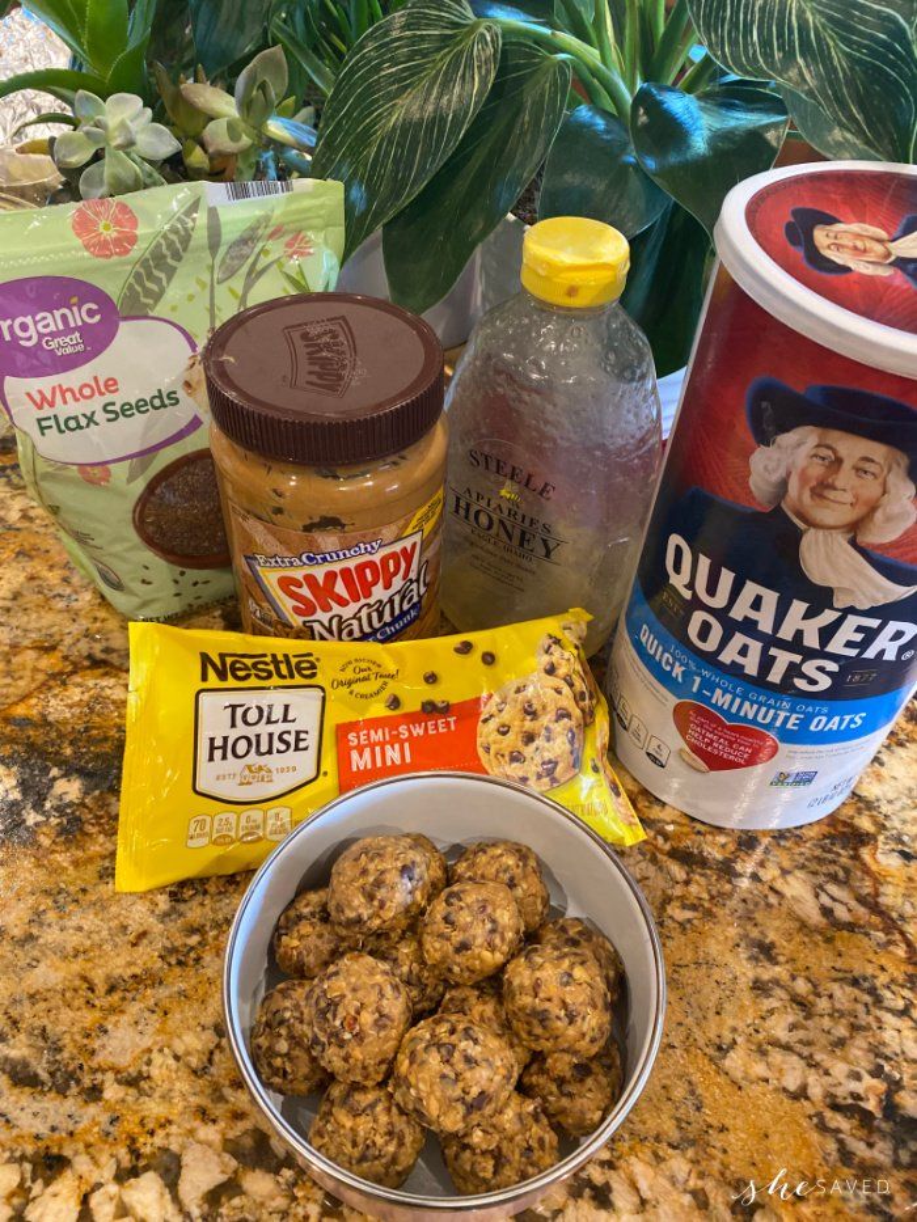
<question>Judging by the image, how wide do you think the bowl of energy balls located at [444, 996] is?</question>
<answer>About 149 millimetres</answer>
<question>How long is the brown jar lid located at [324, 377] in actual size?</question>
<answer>About 87 millimetres</answer>
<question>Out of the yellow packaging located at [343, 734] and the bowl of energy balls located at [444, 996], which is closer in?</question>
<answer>The bowl of energy balls</answer>
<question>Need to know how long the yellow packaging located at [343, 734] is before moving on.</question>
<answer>About 194 millimetres</answer>
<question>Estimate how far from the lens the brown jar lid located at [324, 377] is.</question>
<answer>About 470 millimetres</answer>
